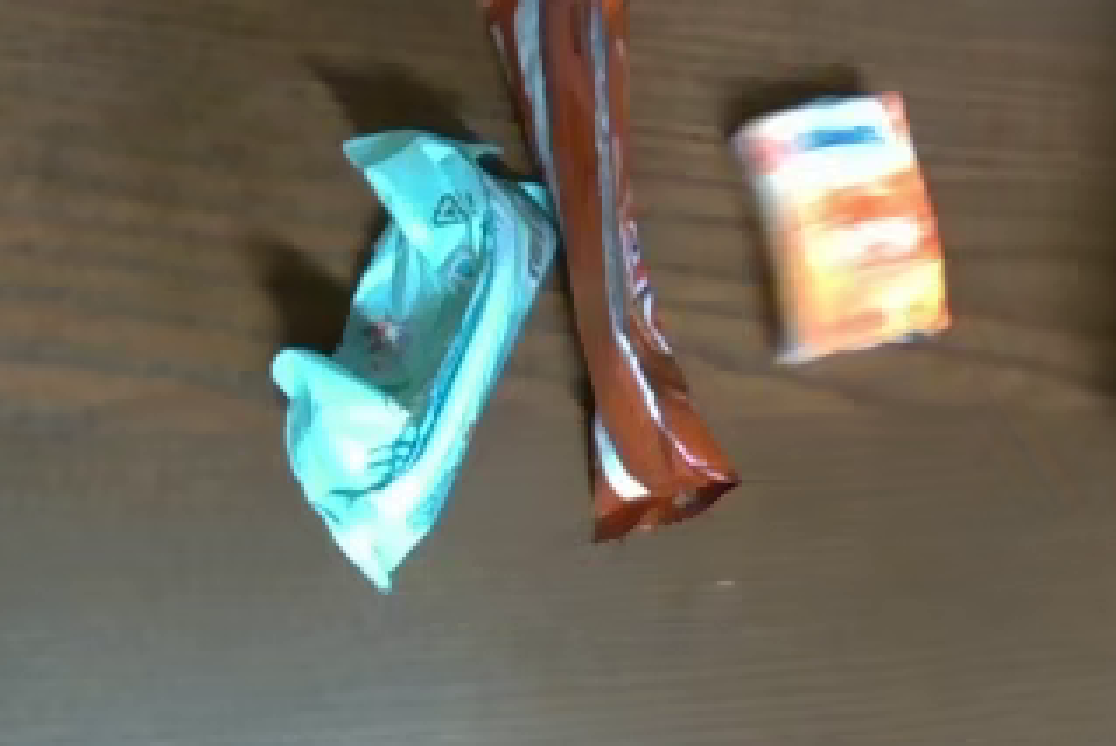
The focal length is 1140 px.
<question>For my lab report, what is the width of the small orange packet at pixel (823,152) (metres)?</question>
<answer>0.050</answer>
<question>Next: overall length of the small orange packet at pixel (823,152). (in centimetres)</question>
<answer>7.3</answer>
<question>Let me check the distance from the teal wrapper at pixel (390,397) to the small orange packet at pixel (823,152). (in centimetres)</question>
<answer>15.4</answer>
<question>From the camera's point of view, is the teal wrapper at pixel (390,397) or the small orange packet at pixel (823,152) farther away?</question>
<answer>small orange packet</answer>
